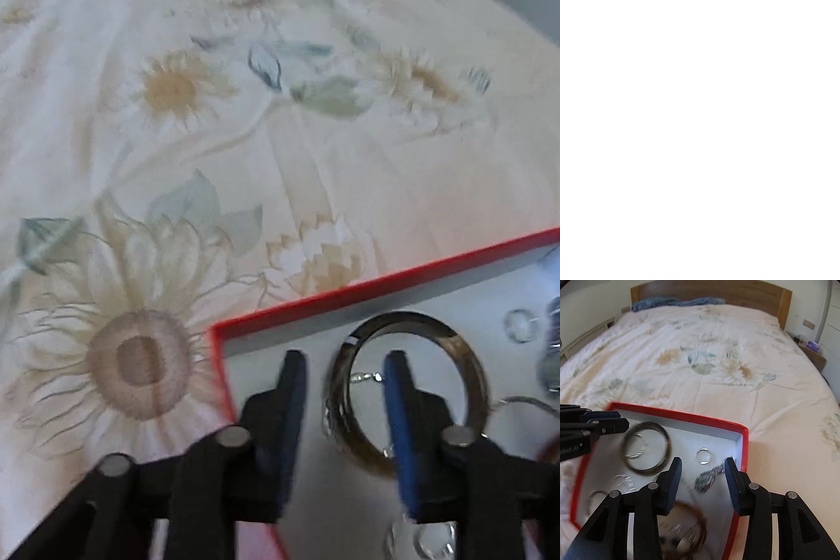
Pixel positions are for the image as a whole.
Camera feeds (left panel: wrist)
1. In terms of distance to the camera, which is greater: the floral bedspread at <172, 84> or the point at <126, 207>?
floral bedspread at <172, 84>
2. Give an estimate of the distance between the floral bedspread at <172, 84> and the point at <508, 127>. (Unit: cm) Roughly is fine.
27
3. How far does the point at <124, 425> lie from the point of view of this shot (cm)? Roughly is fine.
16
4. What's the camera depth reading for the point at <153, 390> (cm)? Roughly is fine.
16
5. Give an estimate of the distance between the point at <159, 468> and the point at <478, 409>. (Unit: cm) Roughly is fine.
15
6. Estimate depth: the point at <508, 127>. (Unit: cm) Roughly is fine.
26
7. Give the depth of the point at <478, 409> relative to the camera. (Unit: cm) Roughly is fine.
16
